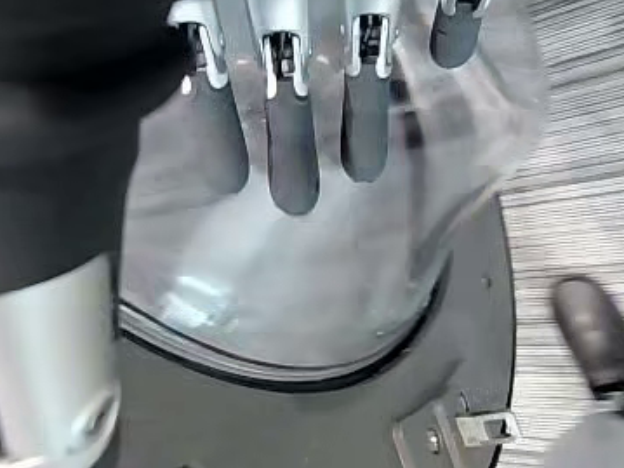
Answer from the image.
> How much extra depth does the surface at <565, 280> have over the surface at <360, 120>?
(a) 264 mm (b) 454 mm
b
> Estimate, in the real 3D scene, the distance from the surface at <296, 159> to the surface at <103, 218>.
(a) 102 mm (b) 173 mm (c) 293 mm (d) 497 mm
a
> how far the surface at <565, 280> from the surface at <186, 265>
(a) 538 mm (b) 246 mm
a
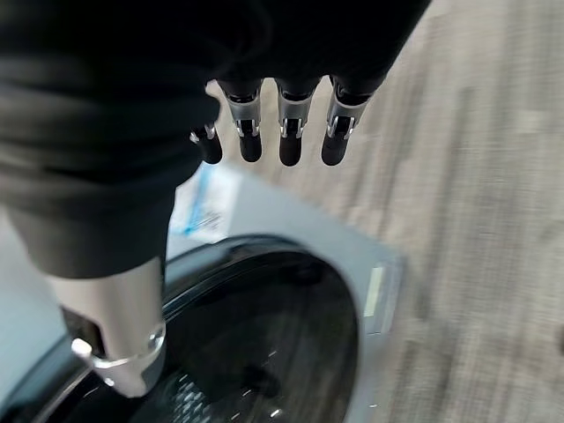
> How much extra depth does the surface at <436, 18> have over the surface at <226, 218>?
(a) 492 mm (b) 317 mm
a
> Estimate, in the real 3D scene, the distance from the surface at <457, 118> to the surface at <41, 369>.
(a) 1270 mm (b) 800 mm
b
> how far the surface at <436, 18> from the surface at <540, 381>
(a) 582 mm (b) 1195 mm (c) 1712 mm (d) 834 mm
d
